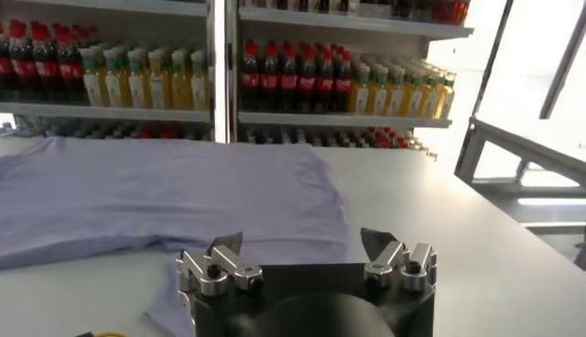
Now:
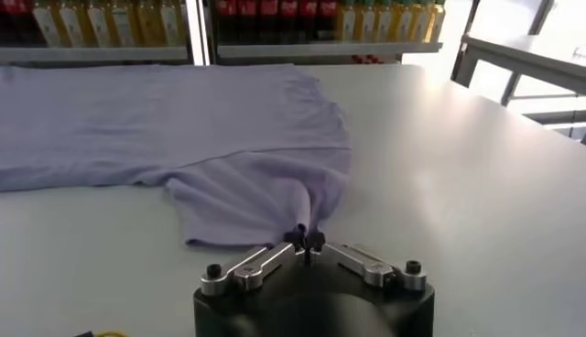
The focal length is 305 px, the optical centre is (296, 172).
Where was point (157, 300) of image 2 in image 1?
out of view
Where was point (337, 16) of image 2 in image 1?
[351, 92]
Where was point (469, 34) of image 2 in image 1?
[476, 115]
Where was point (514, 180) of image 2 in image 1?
[495, 298]
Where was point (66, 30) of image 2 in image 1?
[108, 93]
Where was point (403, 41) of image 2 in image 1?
[414, 117]
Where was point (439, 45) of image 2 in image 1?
[449, 122]
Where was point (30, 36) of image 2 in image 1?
[77, 96]
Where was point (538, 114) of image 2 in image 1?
[556, 187]
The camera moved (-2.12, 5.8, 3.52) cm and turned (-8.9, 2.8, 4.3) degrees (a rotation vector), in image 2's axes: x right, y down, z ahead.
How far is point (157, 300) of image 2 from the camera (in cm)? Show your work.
Match in image 1: out of view, so can't triangulate
Depth by eye ≈ 18.8 cm
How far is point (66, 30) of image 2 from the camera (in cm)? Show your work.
Match in image 1: (108, 93)
Lens distortion: small
Corrected for the turn = (108, 93) rotated by (8.9, -2.8, -4.3) degrees = (68, 53)
Parallax in y = 53 - 30 = 23 px
Pixels from centre = 53 - 172 = -119 px
Depth = (focal length × move down - pixels from centre × move ahead) / parallax = (305 × 5.8 - (-119) × 3.52) / 23 = (1769 - (-418.88)) / 23 = 2187.88 / 23 = 95.1 cm
